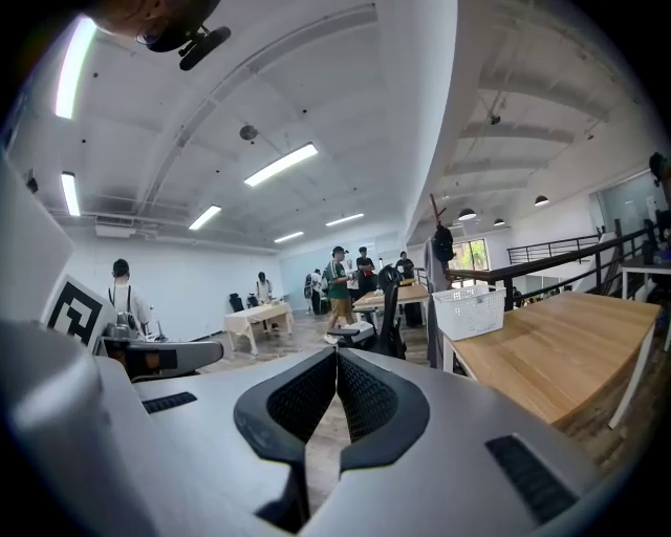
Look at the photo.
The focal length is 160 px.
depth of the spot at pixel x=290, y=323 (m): 3.38
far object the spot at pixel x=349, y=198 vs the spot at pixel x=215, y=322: spot at pixel x=349, y=198
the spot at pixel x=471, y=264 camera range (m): 4.87
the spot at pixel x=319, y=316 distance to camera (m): 4.61
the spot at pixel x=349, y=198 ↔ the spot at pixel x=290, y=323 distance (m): 4.00
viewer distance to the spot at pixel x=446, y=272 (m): 1.11
